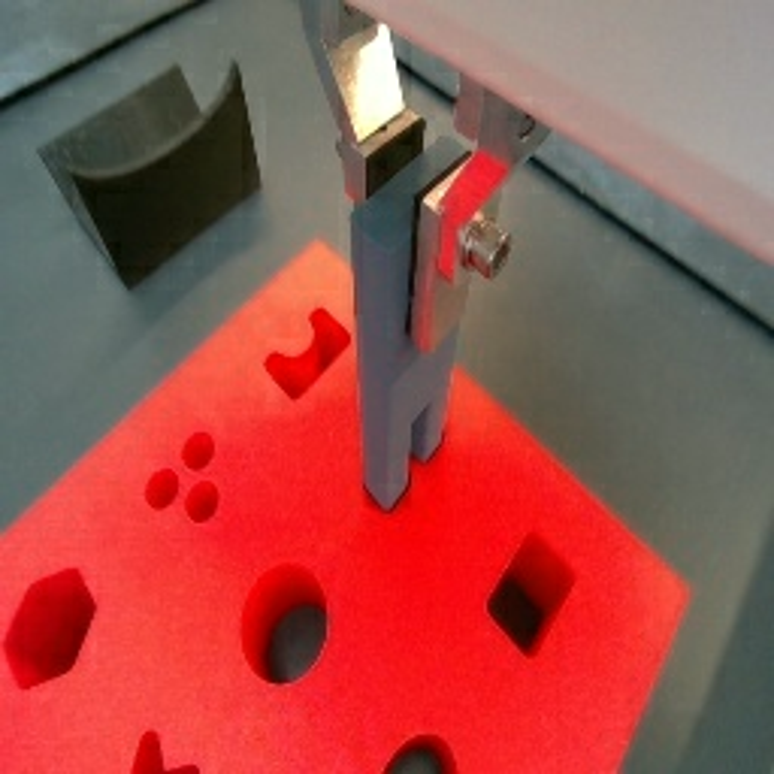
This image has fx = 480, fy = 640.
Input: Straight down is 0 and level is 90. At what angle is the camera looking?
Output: around 34 deg
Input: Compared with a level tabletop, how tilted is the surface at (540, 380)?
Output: around 0 deg
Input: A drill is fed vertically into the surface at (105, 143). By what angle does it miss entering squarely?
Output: around 43 deg
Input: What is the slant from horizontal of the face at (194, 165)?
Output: around 89 deg
